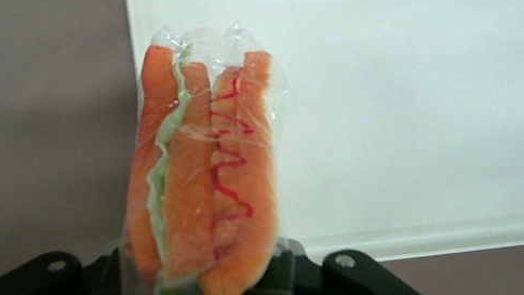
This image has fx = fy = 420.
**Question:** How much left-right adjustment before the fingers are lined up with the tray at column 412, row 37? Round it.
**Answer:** 0.13 meters right

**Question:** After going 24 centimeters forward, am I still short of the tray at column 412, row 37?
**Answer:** nope

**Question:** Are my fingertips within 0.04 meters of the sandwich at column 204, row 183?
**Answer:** nope

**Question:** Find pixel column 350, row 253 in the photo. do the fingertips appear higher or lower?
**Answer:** higher

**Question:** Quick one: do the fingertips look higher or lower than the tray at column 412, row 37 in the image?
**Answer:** lower

